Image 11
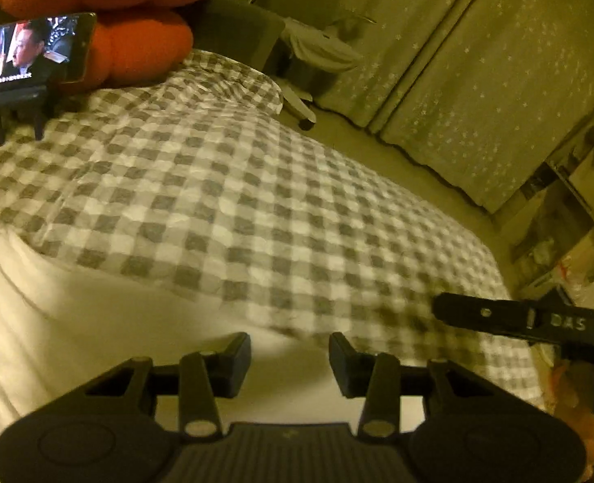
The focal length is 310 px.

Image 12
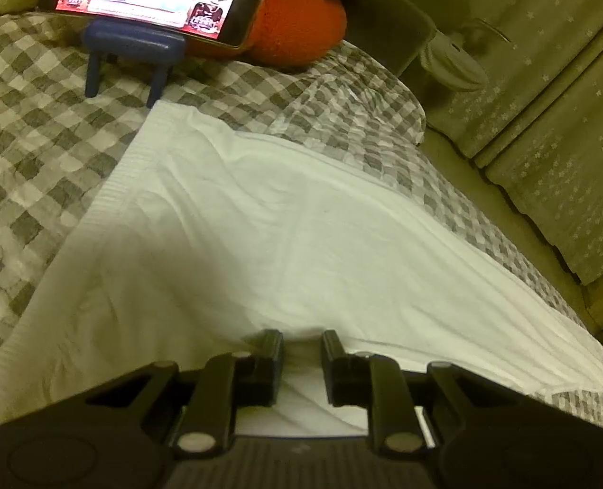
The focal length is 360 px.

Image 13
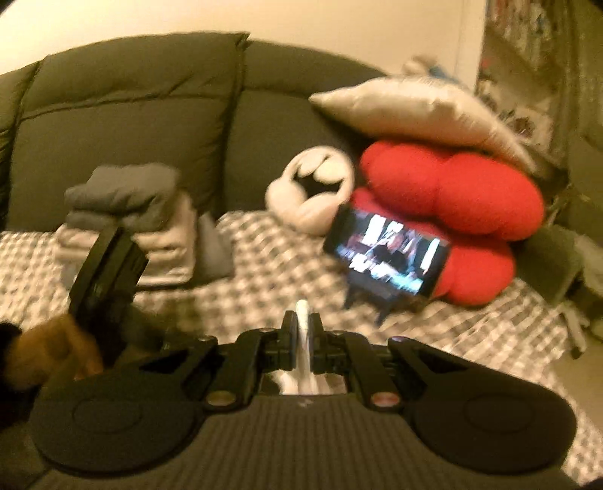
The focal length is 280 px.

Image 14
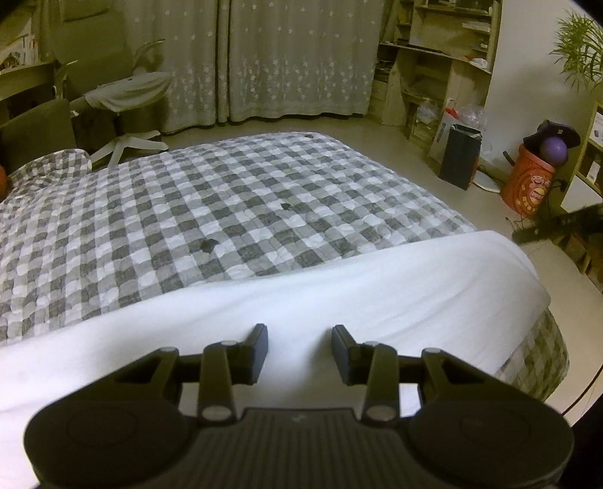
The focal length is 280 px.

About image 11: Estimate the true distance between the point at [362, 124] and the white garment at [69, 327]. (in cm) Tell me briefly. Straight line: 190.1 centimeters.
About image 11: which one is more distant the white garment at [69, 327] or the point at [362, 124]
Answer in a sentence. The point at [362, 124] lies farther out.
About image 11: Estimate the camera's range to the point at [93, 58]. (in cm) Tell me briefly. Depth: 24.9 centimeters.
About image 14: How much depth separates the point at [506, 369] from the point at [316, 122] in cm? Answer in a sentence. The point at [316, 122] is 167.9 centimeters farther back.
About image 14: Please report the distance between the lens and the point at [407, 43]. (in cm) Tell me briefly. Estimated at 161.5 centimeters.
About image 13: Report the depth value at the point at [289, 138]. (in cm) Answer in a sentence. That's 57.9 centimeters.
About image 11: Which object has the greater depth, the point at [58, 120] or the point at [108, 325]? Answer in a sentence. It's the point at [58, 120].
